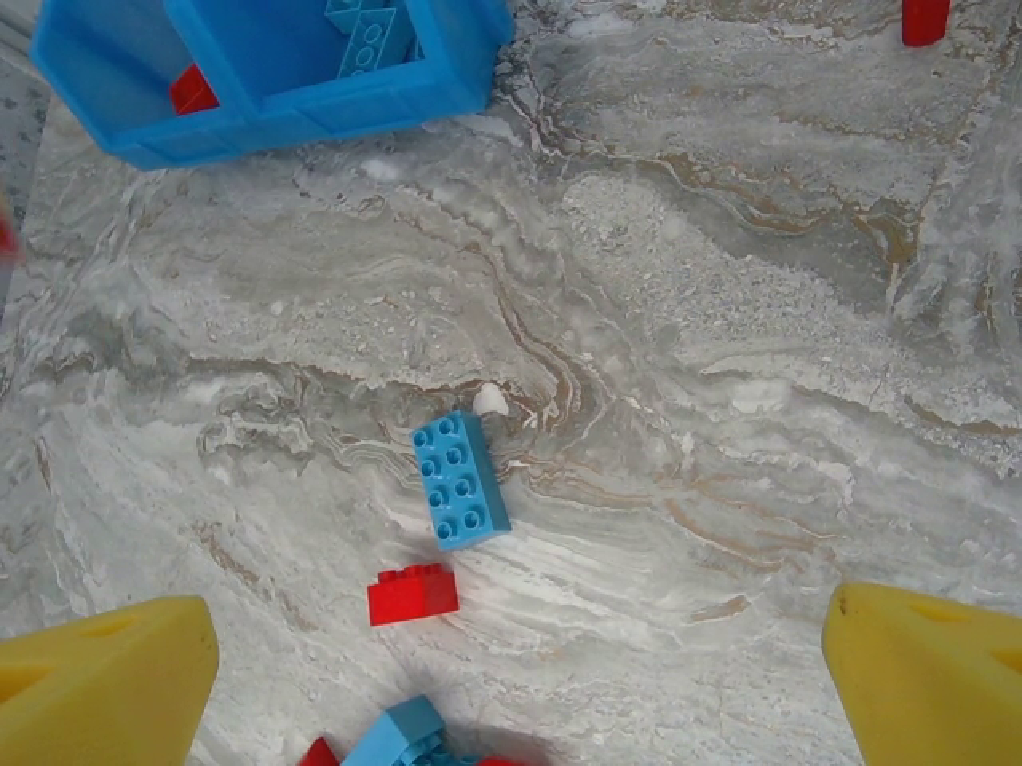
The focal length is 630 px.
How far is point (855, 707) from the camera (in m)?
0.088
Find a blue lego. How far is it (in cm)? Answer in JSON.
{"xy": [455, 469], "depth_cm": 31.1}
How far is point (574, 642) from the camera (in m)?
0.285
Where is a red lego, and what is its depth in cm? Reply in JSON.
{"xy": [417, 591], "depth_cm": 29.2}
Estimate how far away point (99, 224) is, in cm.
53.7
